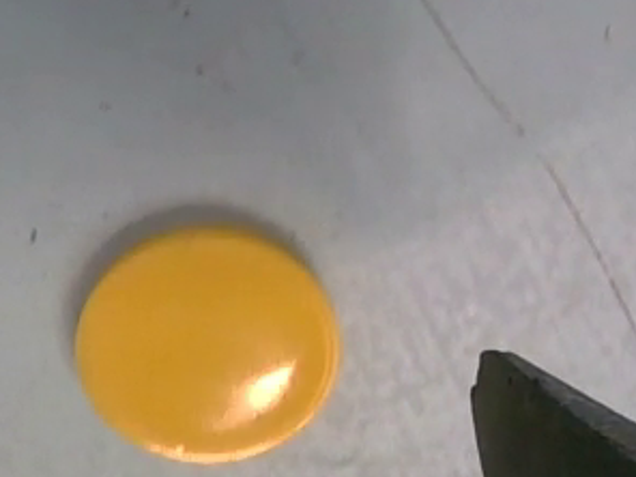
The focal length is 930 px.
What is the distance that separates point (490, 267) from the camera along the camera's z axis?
0.18m

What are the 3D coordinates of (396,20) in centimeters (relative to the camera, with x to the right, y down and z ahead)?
(1.3, -3.6, 15.6)

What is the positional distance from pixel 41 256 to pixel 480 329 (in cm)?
8.5

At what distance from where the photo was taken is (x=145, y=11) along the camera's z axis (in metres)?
0.15

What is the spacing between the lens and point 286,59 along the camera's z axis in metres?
0.16

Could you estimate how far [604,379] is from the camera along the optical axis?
19.1 centimetres

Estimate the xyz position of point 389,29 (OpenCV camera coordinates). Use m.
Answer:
(0.011, -0.035, 0.157)

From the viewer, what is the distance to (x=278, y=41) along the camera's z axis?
15.5 cm

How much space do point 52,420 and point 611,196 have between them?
4.54 inches

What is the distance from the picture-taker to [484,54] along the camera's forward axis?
0.525 feet

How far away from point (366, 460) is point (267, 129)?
7.5 cm

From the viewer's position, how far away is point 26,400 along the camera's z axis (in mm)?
179

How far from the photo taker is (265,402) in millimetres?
179

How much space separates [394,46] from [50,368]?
0.292 feet

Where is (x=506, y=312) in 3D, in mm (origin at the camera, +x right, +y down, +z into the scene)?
(36, 14, 182)

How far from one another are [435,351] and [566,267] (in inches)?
1.15

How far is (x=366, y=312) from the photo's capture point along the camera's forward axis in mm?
179

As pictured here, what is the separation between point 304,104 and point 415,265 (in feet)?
0.12
